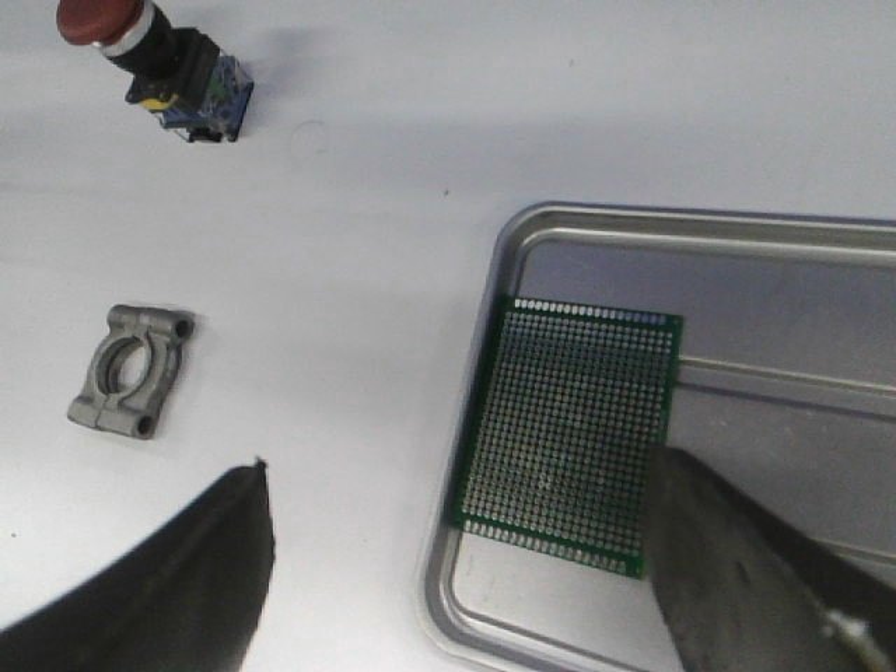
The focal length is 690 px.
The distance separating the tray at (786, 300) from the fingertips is 14.3cm.
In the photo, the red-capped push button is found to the left of the gripper.
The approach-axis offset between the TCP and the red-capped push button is 18.5cm.
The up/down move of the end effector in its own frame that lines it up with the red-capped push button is 8.4cm up.
